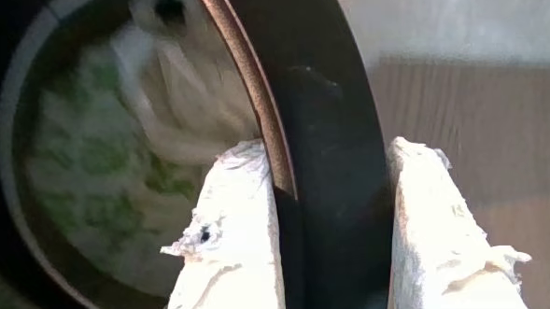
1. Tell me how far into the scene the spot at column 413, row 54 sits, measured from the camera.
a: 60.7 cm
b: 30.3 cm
a
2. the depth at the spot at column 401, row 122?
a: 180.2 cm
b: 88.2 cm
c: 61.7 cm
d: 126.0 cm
c
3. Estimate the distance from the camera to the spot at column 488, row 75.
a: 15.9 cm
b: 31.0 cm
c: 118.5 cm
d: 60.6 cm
d
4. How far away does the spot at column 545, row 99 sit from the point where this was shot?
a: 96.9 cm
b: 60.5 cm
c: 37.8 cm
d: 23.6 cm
b
